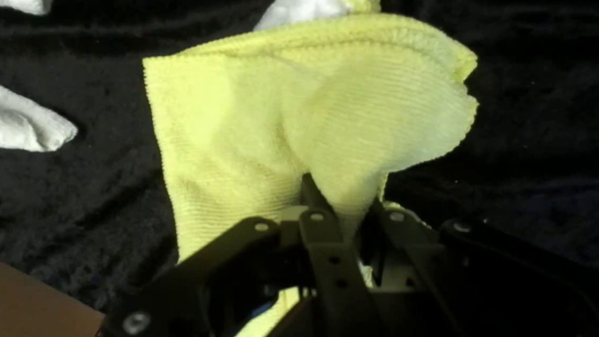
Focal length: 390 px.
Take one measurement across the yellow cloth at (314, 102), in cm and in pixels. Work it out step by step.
Real size ≈ 12.8 cm
Edges: (171, 199), (428, 26)
Size in pixels = √((428 − 171)² + (199 − 26)²) = 310 px
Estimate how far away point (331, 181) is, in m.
0.14
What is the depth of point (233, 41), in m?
0.16
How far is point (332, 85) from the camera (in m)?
0.14
